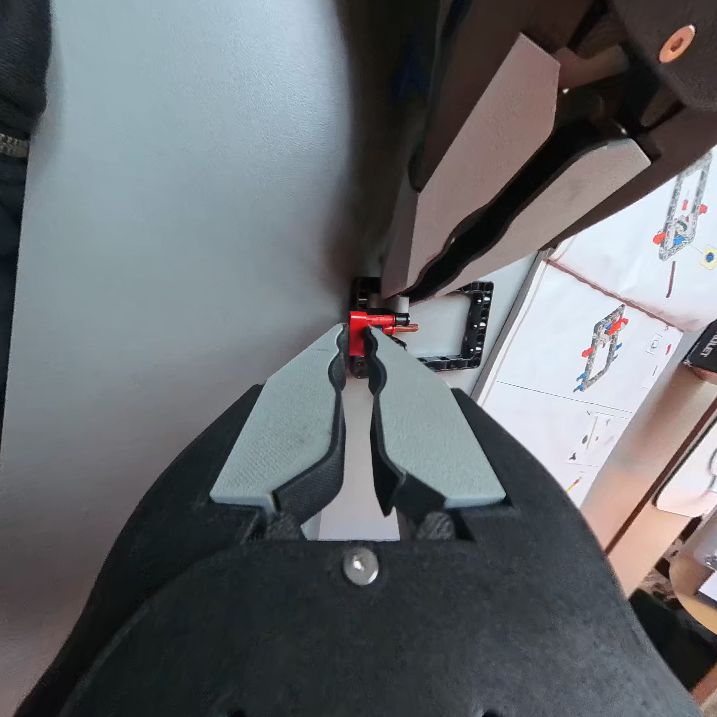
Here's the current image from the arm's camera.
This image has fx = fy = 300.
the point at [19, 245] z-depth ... 11.7 centimeters
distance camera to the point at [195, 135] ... 12.1 centimeters
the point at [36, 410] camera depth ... 13.8 centimeters
